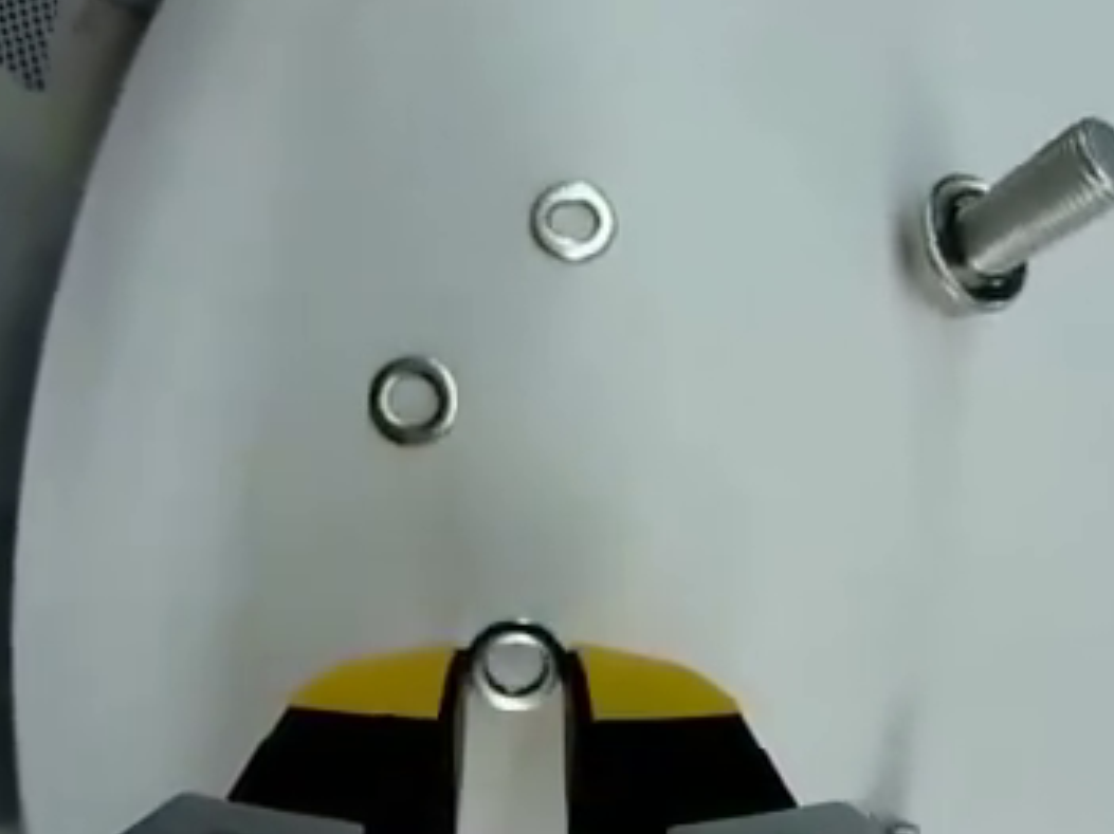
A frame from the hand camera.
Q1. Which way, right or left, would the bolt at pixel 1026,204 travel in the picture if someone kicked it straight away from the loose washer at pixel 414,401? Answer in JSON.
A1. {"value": "right"}

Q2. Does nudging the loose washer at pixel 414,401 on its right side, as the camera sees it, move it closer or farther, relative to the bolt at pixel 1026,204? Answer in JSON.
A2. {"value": "farther"}

